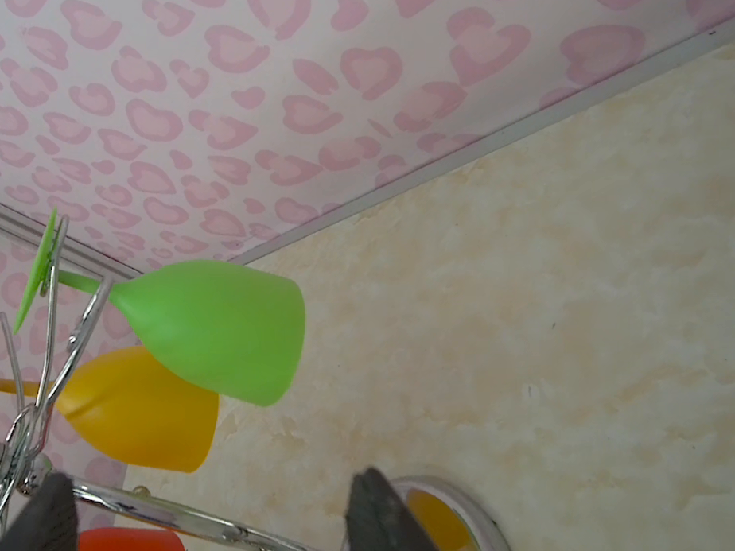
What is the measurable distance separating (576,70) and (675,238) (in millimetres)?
171

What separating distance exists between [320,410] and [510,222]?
254 millimetres

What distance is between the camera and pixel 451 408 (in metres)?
0.490

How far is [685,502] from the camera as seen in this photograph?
1.244 ft

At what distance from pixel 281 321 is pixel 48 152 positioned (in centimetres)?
53.2

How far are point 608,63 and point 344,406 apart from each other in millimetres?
372

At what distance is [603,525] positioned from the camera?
0.399 meters

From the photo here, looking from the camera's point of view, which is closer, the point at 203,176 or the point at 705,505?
the point at 705,505

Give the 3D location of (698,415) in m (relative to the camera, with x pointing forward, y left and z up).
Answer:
(0.389, -0.176, -0.069)

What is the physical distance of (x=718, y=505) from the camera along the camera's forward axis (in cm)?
37.0

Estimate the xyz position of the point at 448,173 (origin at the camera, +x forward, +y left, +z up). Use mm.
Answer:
(585, -74, 100)

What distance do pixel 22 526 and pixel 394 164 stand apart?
1.948ft

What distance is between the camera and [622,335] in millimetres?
429

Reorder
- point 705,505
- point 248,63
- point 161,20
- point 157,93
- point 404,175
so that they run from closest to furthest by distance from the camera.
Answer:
point 705,505
point 161,20
point 248,63
point 157,93
point 404,175

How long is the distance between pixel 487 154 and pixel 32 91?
1.704ft

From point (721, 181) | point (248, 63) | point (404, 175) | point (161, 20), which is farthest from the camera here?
point (404, 175)

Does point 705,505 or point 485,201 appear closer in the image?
point 705,505

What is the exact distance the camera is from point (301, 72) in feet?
1.720

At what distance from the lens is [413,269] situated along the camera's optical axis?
1.869 feet

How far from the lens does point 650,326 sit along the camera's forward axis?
0.421m

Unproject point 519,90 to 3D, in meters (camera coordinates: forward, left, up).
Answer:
(0.541, -0.132, 0.164)

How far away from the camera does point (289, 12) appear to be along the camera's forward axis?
0.463 meters
